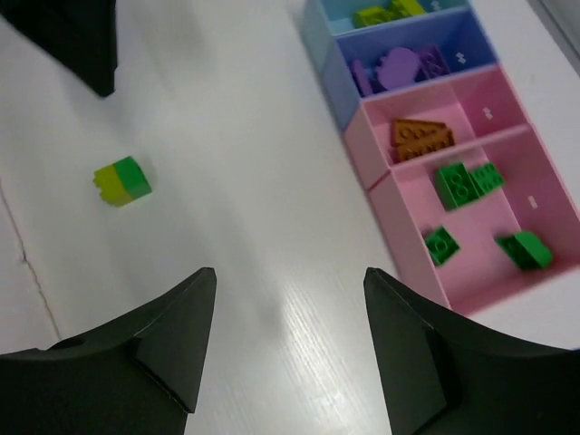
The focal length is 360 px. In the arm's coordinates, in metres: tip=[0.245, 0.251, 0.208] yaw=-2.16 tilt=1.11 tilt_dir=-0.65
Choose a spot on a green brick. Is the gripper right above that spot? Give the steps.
Green brick: pixel (441, 245)
Spot straight below the gripper: (267, 297)
Gap right in the image ≈ 0.184 m
Gap up in the image ≈ 0.053 m
Image right, in the arm's axes = (cos(yaw), sin(yaw)) = (cos(-2.16), sin(-2.16)) = (-0.556, -0.831)
Image up, in the arm's axes = (-sin(yaw), cos(yaw)) = (0.831, -0.556)
Move = gap right × image right + gap up × image up = 0.184 × (-0.556, -0.831) + 0.053 × (0.831, -0.556) = (-0.058, -0.182) m
Target = tip + move = (0.245, 0.251) + (-0.058, -0.182) = (0.187, 0.069) m
Distance to move = √((-0.058)² + (-0.182)²) = 0.191 m
Lined up (within 0.02 m)? 0.191 ≥ 0.02, so no
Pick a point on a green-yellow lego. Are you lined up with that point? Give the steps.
Green-yellow lego: pixel (121, 181)
Spot straight below the gripper: (267, 297)
Gap right in the image ≈ -0.142 m
Gap up in the image ≈ 0.108 m
Image right, in the arm's axes = (cos(yaw), sin(yaw)) = (cos(-2.16), sin(-2.16)) = (-0.556, -0.831)
Image up, in the arm's axes = (-sin(yaw), cos(yaw)) = (0.831, -0.556)
Move = gap right × image right + gap up × image up = -0.142 × (-0.556, -0.831) + 0.108 × (0.831, -0.556) = (0.169, 0.058) m
Target = tip + move = (0.245, 0.251) + (0.169, 0.058) = (0.414, 0.309) m
Distance to move = √(0.169² + 0.058²) = 0.179 m
Lined up (within 0.02 m)? 0.179 ≥ 0.02, so no
